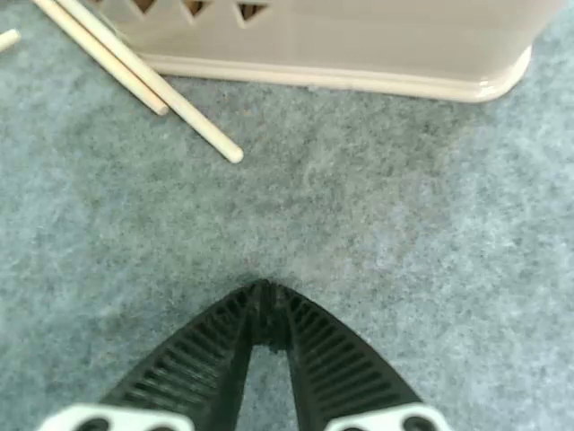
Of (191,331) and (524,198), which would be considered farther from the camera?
(524,198)

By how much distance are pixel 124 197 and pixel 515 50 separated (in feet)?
0.485

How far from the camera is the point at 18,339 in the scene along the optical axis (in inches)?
6.19

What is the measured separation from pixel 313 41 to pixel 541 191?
96mm

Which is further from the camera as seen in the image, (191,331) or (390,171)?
(390,171)

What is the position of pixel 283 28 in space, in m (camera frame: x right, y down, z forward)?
(0.000, -0.063, 0.141)

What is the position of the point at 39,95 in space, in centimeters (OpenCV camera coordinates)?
(-10.3, -4.9, 17.4)

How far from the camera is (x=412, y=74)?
153mm

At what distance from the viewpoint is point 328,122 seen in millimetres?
158

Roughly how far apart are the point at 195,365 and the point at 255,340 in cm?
2.5

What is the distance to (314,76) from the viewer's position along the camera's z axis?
16.0cm

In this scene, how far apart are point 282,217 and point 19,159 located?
0.370ft

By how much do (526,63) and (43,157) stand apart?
191 millimetres

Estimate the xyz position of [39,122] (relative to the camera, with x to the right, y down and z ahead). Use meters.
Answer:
(-0.102, -0.037, 0.172)

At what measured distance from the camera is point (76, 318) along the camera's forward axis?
15.6 cm

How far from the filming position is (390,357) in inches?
5.55

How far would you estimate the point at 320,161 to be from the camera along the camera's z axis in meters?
0.155

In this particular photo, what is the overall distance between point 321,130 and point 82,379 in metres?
0.129

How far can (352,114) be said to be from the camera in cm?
15.7

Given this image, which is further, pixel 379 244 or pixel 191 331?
pixel 379 244

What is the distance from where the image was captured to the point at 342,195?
0.152 meters
